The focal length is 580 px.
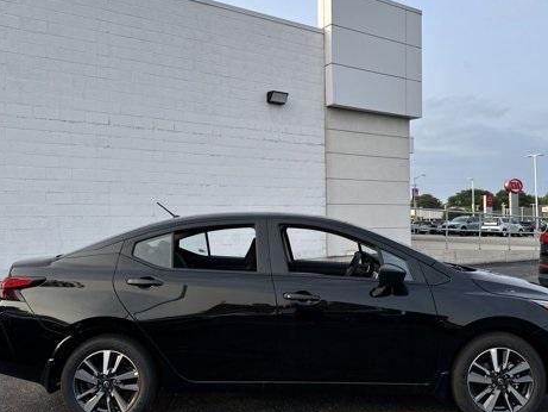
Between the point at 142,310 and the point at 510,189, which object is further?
the point at 510,189

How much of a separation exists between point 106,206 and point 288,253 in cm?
741

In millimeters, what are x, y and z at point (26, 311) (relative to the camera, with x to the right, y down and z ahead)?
(-1767, 753, 4251)

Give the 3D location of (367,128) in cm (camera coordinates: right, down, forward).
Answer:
(241, -200, 1478)

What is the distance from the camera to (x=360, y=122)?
14.7 meters

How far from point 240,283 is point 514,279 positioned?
7.11ft

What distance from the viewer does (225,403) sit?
4673mm

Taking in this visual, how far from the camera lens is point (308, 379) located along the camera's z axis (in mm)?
4134

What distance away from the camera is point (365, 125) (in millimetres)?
14740

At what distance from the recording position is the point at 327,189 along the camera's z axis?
46.2ft

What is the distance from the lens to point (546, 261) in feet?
27.6

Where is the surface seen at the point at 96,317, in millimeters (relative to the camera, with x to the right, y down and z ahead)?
(-1238, 779, 4135)

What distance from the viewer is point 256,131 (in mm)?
12964

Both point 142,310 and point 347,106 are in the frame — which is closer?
point 142,310

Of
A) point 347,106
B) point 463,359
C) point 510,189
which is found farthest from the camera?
point 510,189

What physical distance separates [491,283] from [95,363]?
292cm

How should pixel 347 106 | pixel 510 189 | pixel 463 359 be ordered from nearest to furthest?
pixel 463 359
pixel 347 106
pixel 510 189

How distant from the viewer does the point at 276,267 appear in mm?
4281

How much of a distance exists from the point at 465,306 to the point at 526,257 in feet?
47.9

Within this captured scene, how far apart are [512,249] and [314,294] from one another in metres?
16.8

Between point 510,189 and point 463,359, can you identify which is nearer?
point 463,359

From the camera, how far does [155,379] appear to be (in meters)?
4.17

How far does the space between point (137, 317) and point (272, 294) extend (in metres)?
0.97
